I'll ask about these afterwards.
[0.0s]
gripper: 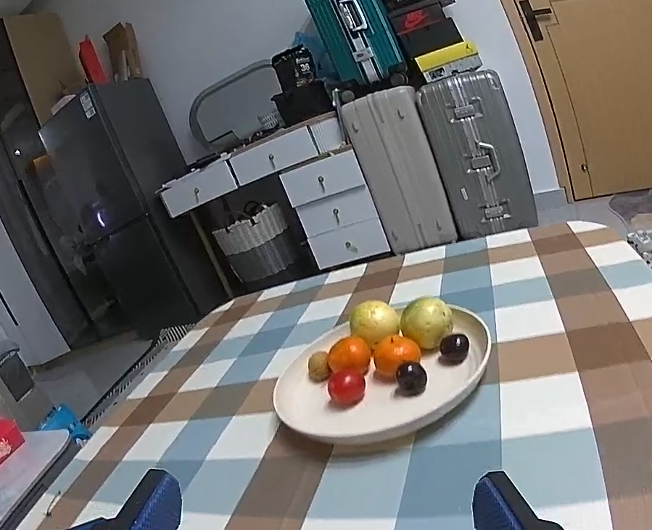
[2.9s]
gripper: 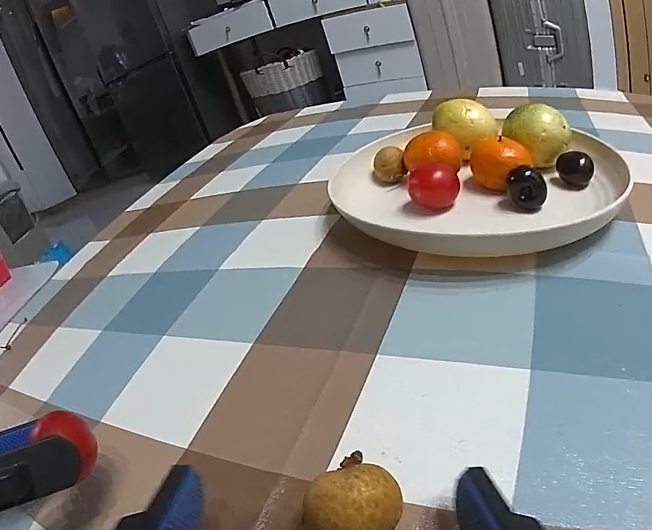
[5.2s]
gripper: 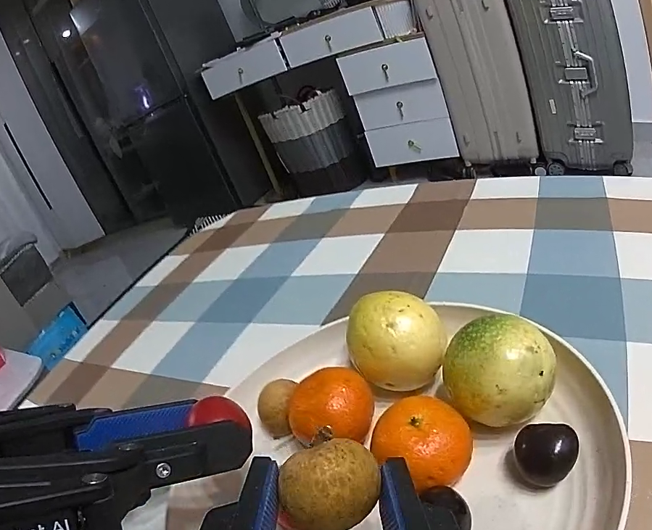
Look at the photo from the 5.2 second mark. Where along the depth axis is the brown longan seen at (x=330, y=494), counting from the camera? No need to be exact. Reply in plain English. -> Somewhere near 9 centimeters.
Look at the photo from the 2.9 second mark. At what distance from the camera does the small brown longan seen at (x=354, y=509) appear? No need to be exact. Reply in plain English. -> Its depth is about 11 centimeters.
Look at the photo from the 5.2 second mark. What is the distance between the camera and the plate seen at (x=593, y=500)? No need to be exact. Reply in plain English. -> Roughly 13 centimeters from the viewpoint.
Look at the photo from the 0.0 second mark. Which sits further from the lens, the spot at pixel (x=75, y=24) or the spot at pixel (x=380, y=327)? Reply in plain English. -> The spot at pixel (x=75, y=24).
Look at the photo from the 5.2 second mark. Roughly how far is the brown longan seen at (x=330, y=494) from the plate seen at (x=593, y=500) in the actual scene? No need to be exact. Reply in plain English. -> About 11 centimeters.
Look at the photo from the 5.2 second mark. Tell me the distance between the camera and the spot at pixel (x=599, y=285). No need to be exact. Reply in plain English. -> It's about 25 centimeters away.
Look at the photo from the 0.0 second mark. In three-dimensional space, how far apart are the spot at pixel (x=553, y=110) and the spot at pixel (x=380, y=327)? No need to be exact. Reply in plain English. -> Roughly 211 centimeters in a straight line.
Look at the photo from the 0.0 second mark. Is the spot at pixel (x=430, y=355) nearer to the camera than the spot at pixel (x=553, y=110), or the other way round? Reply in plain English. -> Should be the spot at pixel (x=430, y=355).
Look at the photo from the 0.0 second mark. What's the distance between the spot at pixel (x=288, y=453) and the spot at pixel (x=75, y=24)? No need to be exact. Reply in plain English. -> That's roughly 330 centimeters.
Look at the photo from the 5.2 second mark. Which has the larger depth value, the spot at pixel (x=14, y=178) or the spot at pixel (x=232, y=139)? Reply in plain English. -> The spot at pixel (x=14, y=178), it's more distant.
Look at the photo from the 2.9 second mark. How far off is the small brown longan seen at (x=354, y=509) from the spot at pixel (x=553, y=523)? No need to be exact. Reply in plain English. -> It comes to 6 centimeters.
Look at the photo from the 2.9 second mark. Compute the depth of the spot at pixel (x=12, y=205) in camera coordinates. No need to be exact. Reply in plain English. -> I'd estimate 160 centimeters.
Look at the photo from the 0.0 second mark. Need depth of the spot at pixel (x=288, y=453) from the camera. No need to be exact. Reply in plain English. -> Around 34 centimeters.
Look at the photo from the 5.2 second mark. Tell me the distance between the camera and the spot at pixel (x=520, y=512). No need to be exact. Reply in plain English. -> Roughly 14 centimeters from the viewpoint.
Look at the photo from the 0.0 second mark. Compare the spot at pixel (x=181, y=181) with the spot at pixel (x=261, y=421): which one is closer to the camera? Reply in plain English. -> I'd say the spot at pixel (x=261, y=421).
